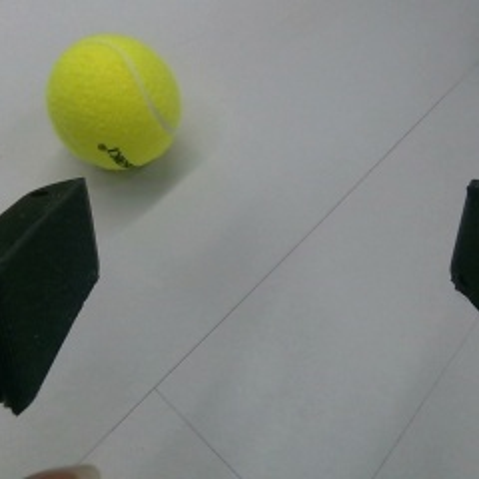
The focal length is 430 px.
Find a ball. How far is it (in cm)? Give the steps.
Position in the image: (114, 102)
Edge pixels: (113, 34), (113, 170)
Size in pixels = 170 − 34 = 136 px
Real size ≈ 6.3 cm
Depth = focal length × real size ÷ size in pixels = 430 × 6.3 ÷ 136 = 19.9 cm
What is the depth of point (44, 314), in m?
0.079
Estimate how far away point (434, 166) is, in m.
0.262
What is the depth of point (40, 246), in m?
0.078
